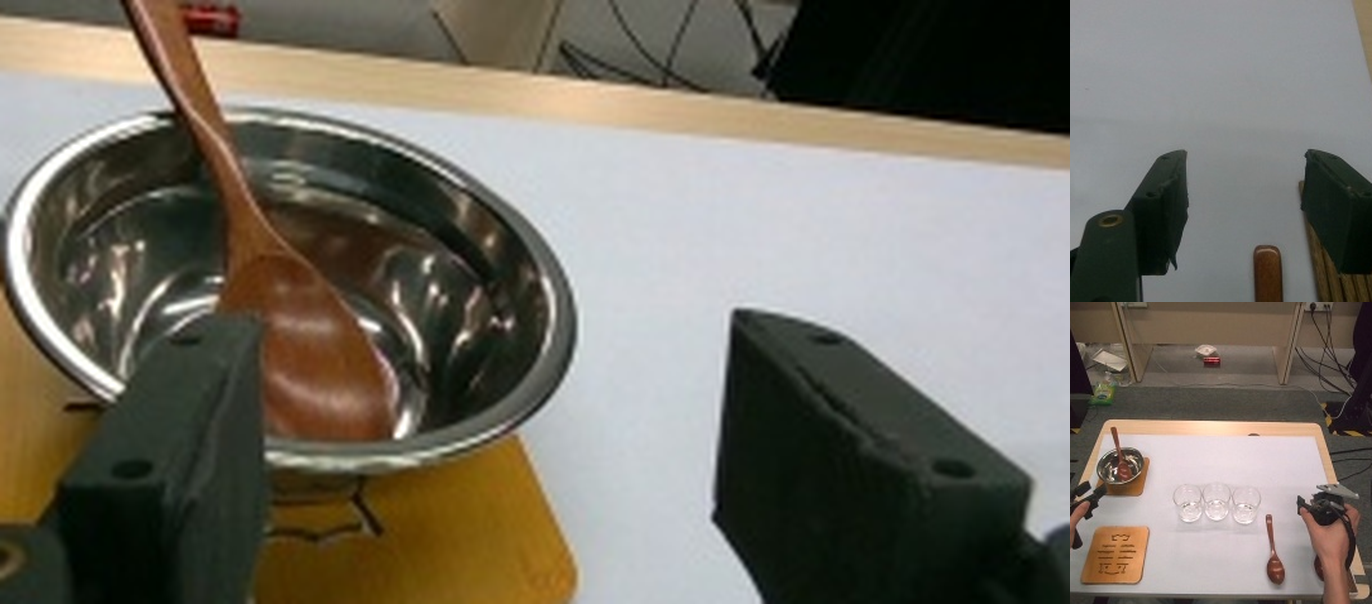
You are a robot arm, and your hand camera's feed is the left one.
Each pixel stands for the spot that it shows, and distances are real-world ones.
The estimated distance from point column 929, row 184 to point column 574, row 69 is 180.6 centimeters.
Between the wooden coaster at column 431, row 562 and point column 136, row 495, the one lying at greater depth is the wooden coaster at column 431, row 562.
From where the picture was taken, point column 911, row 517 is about 7.5 centimeters away.
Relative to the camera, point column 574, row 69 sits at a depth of 225.2 centimeters.
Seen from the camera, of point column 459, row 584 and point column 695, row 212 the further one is point column 695, row 212.
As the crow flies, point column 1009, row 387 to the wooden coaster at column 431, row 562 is 25.3 centimeters.
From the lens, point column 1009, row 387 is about 38.2 centimeters away.
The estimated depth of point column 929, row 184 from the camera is 51.3 centimeters.
